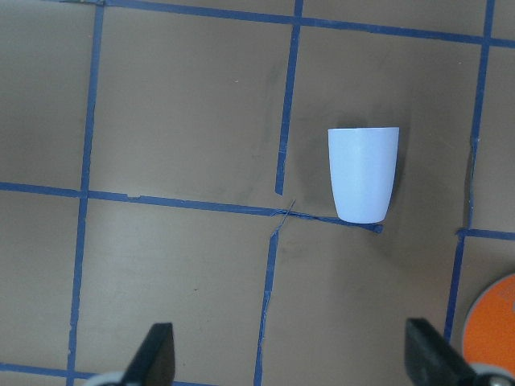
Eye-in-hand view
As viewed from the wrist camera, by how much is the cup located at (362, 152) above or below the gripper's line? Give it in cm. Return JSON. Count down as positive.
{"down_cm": -7.7}

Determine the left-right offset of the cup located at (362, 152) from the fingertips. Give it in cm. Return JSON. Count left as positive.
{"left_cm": -9.6}

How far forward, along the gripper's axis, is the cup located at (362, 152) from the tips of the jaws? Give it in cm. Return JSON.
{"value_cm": 24.9}

